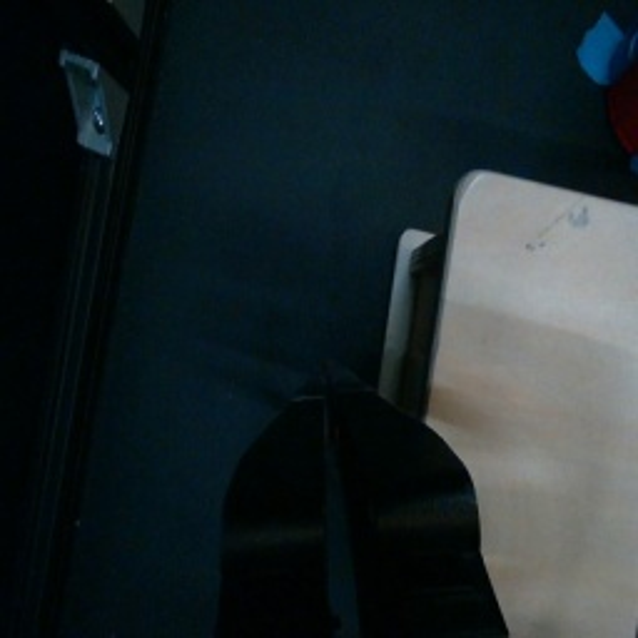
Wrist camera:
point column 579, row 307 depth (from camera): 12.3 centimetres
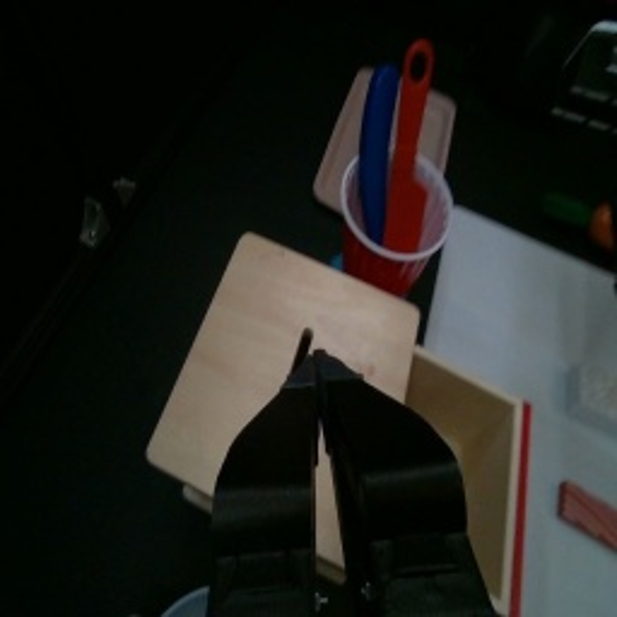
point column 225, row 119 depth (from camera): 51.0 centimetres
